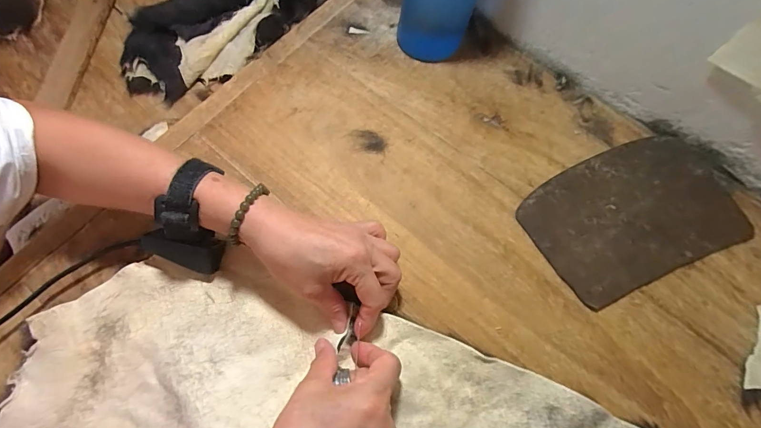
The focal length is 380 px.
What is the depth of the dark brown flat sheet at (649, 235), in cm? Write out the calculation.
Edge pixels: (543, 256), (724, 172)
Physical size ≈ 20.4 cm
Size in the image = sqrt((724 - 543)^2 + (256 - 172)^2) = 200 px
Depth = focal length * physical size / size in the image = 380 * 20.4 / 200 = 38.8 cm
